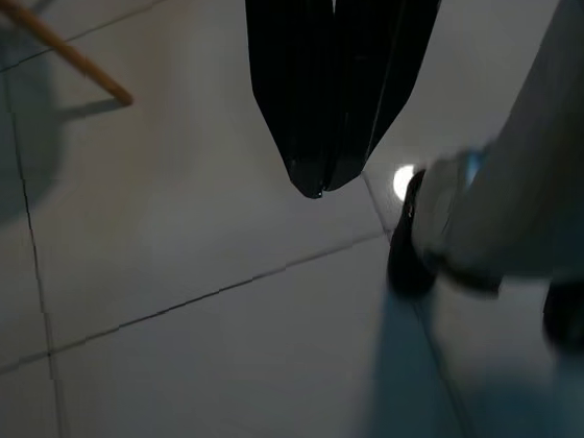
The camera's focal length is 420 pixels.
what is distance between the surface at x=372, y=193 and the surface at x=335, y=287
Give it in inches. Tell me briefly.

Close to 5.7in.

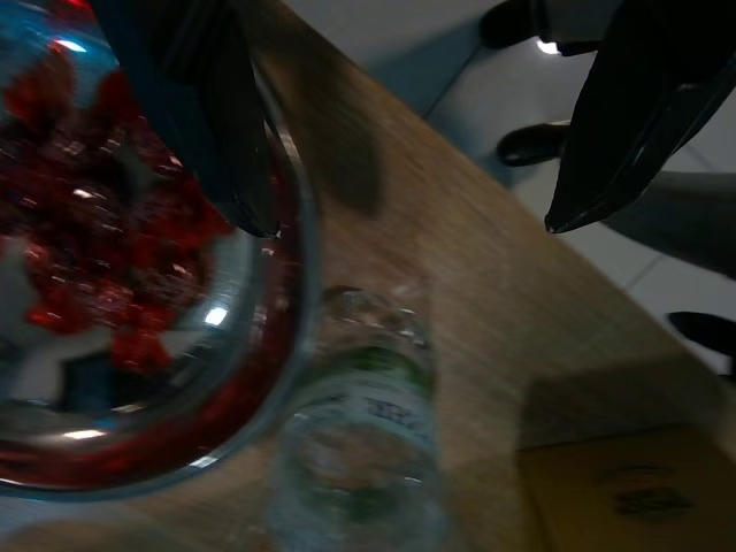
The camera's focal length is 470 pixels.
what is distance between the surface at x=426, y=221 and the surface at x=616, y=145
Give it in inches. Tell me briefly.

Close to 4.7in.

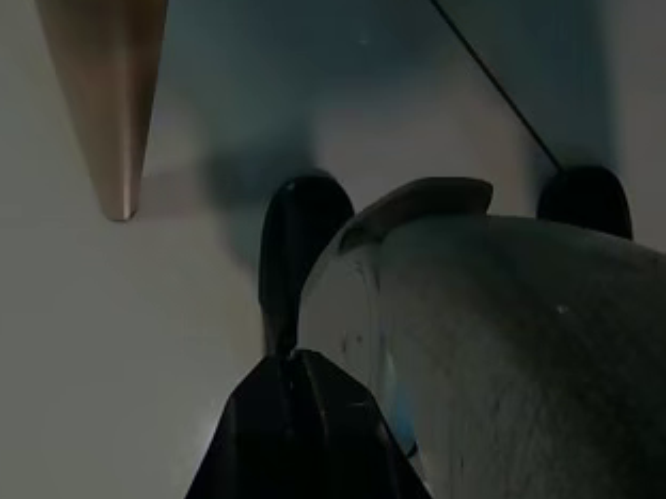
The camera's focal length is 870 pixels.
what is distance between the surface at x=592, y=54 and the surface at x=534, y=372
Give it in inches. Tell me briefly.

Close to 21.2in.

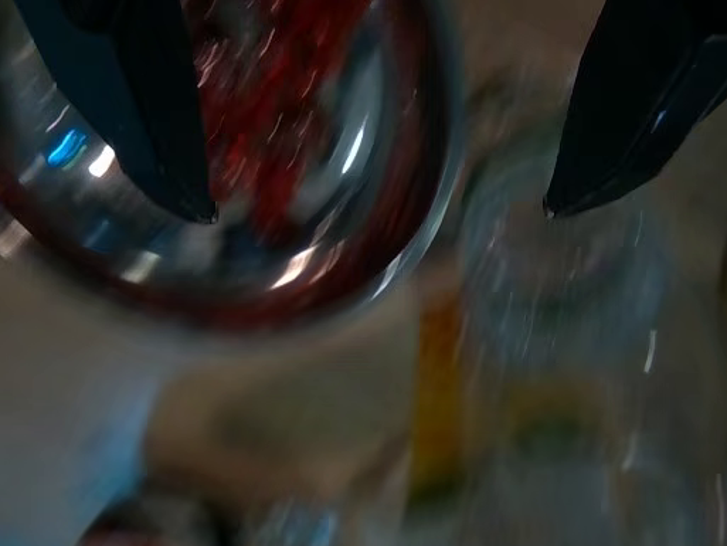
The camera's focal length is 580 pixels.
what is distance between the surface at x=155, y=41 and the surface at x=159, y=119
Give it in inches. Tell me briefly.

Close to 0.4in.

